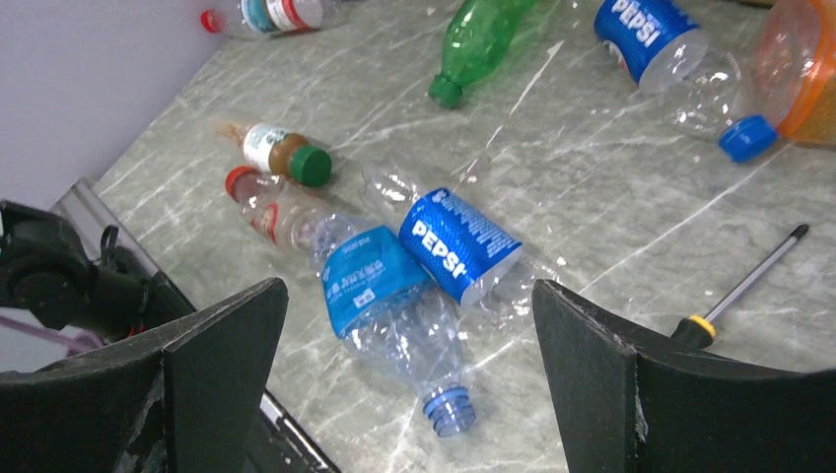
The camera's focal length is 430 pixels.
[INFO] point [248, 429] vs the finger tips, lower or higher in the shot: Lower.
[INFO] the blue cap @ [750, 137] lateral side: Right.
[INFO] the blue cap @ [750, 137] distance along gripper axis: 15.4 centimeters.
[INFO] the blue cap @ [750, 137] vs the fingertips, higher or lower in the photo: Higher.
